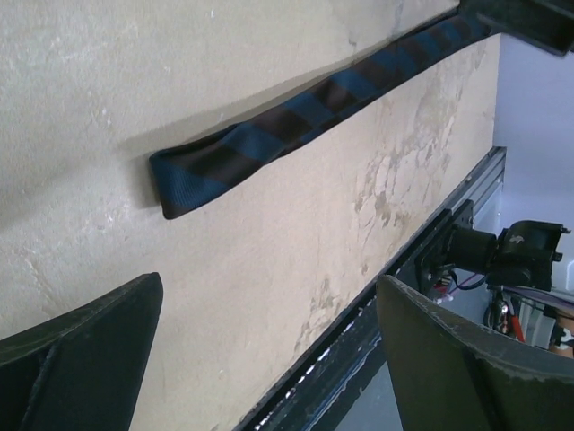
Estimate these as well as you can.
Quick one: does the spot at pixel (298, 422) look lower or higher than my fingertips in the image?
Lower.
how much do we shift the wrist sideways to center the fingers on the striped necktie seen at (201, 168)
Left 3.9 centimetres.
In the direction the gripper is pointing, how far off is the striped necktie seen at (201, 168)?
8.0 centimetres.
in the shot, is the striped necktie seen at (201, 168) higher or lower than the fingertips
Higher.
